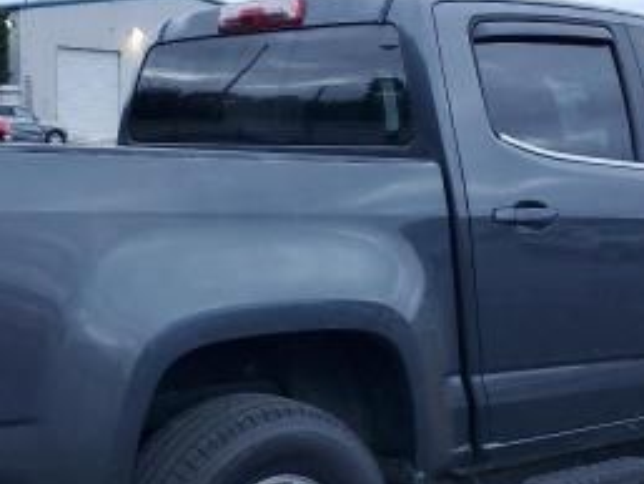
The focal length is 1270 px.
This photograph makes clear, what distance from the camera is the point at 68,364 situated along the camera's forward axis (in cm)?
280

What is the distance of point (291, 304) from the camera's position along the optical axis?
321 cm

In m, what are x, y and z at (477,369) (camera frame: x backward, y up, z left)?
(-3.74, -0.38, -0.46)

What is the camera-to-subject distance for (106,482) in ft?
9.44

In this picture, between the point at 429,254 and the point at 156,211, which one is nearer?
the point at 156,211

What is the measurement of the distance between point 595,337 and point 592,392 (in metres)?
0.19

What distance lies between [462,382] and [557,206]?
625 mm

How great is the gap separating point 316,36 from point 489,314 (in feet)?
3.58

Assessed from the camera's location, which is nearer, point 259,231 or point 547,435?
point 259,231

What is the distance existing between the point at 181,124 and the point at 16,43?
51527 mm

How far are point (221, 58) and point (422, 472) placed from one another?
1.71m

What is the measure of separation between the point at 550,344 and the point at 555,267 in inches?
9.5

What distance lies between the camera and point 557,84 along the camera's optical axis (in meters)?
4.16

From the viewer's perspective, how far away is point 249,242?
3.16 m

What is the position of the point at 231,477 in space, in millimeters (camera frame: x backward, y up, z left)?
(-3047, -571, 219)

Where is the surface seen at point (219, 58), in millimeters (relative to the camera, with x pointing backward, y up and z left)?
(-4548, 641, 364)

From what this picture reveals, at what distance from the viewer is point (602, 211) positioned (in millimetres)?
4039

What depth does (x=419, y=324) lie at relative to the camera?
3.52 meters

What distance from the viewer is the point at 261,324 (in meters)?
3.17

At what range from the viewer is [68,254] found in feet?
9.20
